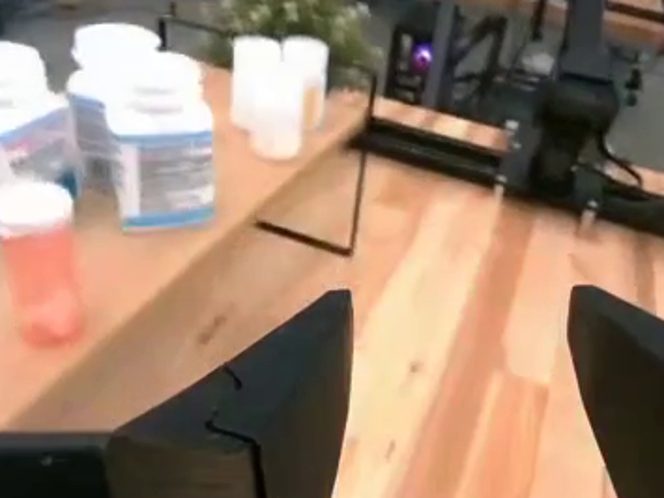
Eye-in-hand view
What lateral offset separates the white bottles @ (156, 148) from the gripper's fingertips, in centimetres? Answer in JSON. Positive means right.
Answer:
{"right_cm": -13.0}
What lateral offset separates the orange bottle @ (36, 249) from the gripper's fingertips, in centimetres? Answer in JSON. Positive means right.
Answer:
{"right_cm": -14.3}
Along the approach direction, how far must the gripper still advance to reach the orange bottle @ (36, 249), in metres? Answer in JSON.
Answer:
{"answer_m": 0.102}
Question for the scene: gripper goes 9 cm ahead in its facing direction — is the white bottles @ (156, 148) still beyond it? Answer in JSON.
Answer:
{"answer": true}
